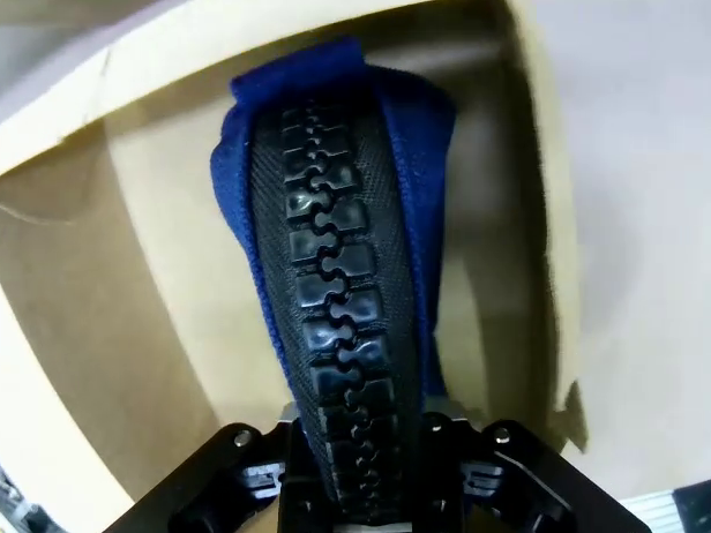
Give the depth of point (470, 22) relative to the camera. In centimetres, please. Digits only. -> 13.0
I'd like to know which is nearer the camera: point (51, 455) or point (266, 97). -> point (266, 97)
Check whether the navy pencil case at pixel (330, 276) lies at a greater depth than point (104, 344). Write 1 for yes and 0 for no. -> 0
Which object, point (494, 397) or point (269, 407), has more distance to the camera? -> point (269, 407)
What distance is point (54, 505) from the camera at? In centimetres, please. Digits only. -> 19.5
